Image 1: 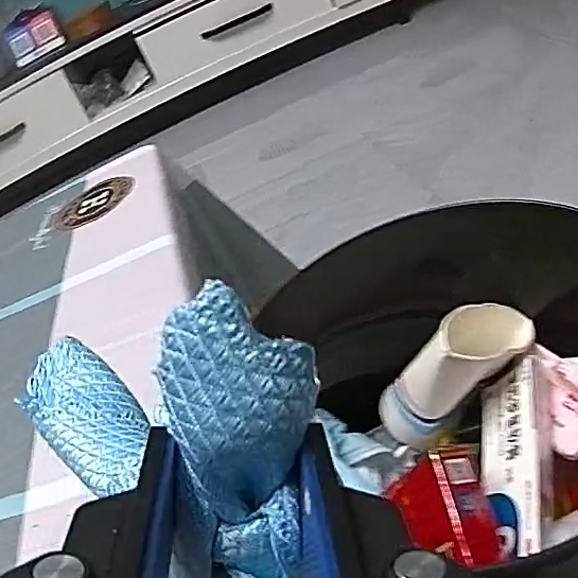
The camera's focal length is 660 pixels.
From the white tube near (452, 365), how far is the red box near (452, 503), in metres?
About 0.078 meters
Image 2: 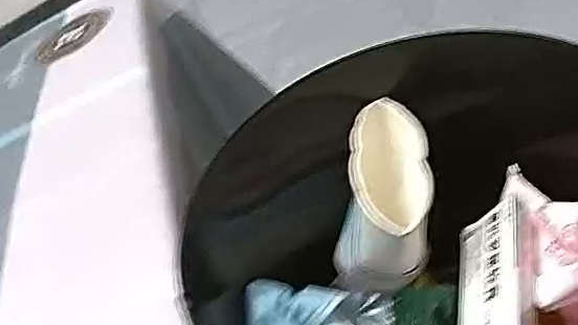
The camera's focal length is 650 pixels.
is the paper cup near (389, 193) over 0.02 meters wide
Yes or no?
Yes
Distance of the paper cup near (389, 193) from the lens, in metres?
About 0.310 meters
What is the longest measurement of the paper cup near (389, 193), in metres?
About 0.104 meters
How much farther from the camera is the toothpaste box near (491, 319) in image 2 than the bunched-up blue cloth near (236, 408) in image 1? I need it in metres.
0.191 meters
